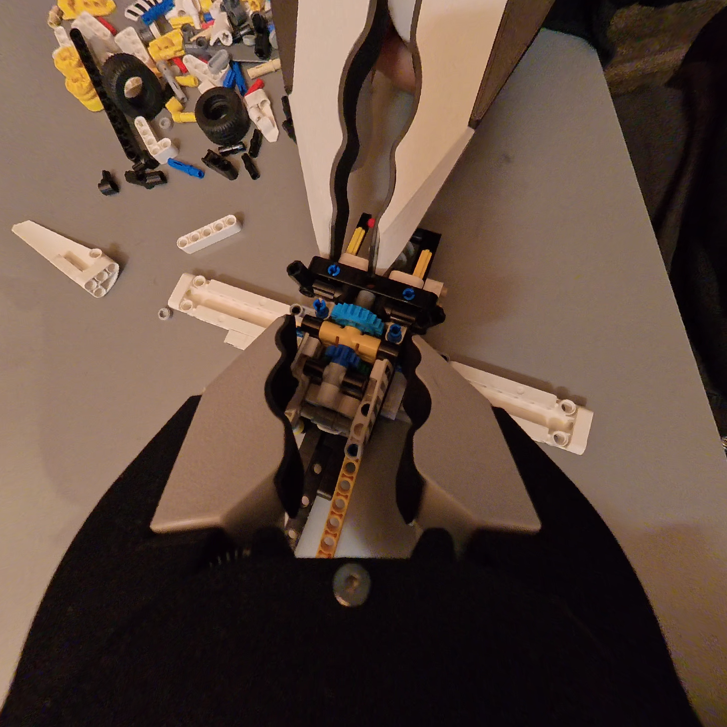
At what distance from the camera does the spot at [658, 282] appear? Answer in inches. 6.7 inches.
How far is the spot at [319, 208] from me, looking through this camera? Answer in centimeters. 13.1 centimeters.
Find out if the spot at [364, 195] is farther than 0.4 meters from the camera No.
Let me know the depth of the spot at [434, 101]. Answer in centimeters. 10.9 centimeters.
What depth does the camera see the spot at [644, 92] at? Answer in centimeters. 27.6 centimeters.
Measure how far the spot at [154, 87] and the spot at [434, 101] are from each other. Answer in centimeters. 19.9 centimeters.
